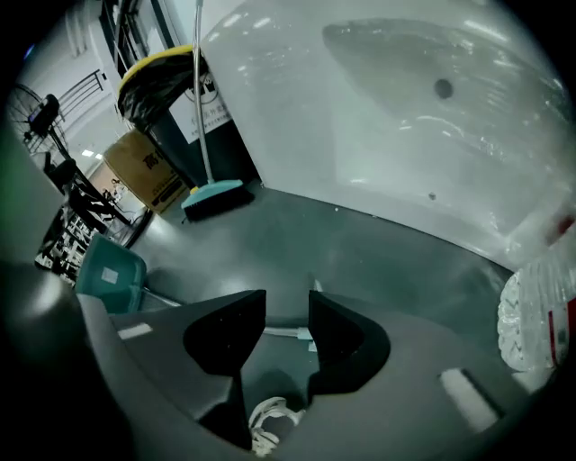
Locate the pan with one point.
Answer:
[108,270]

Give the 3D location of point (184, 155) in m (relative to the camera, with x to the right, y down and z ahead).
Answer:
(-0.315, -0.218, 0.328)

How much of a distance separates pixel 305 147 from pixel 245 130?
0.182 m

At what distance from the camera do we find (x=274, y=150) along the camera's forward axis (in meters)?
0.325

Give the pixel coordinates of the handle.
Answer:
(283, 331)

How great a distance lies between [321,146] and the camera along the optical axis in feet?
0.818

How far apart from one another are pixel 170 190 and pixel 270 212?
0.727 meters

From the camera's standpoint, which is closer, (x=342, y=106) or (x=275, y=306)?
(x=342, y=106)

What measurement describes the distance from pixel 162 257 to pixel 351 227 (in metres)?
0.672

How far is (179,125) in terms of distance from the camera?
0.256 meters

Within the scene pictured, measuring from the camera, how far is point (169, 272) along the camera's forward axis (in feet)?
1.209

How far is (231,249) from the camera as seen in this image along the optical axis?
36.0 cm

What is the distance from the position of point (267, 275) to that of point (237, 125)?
40.0cm

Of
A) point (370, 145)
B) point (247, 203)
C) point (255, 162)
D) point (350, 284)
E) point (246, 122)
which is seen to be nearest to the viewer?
point (370, 145)

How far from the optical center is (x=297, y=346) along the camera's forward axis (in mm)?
189

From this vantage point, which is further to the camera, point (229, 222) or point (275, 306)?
point (229, 222)

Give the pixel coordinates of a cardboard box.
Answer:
[143, 167]

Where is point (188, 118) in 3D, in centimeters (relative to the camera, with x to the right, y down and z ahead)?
(-27.5, -29.8, 26.4)

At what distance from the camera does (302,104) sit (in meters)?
0.197

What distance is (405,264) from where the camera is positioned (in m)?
0.226
